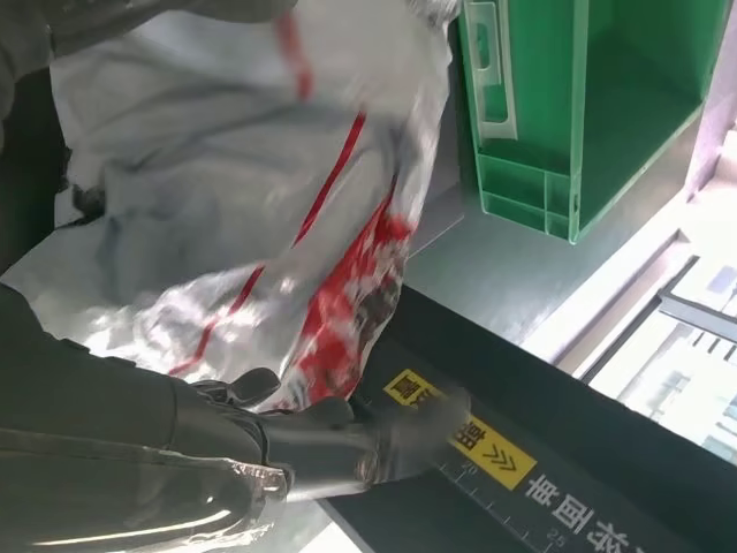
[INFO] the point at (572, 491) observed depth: 9.6 inches
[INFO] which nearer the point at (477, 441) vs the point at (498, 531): The point at (498, 531)
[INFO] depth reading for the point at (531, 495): 9.6 inches
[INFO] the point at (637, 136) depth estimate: 22.3 inches
